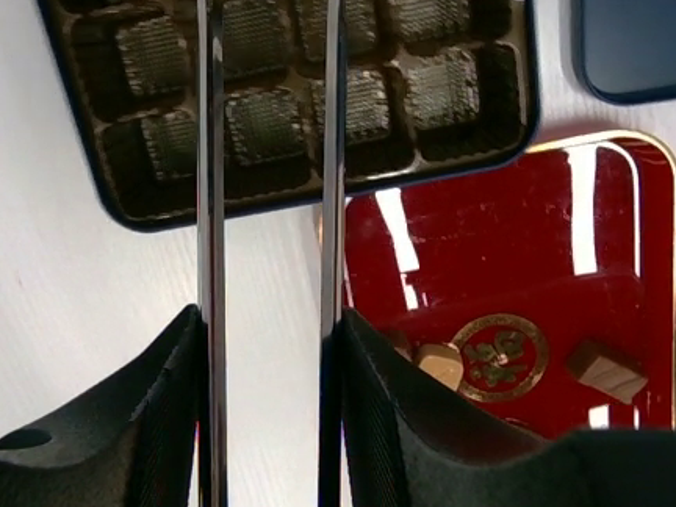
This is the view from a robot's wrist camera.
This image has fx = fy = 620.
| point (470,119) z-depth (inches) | 11.5 |
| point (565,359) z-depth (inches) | 13.6 |
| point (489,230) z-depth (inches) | 12.5 |
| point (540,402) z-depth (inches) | 14.0 |
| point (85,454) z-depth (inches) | 2.4 |
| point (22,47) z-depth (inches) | 11.0 |
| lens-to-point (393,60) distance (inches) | 10.8 |
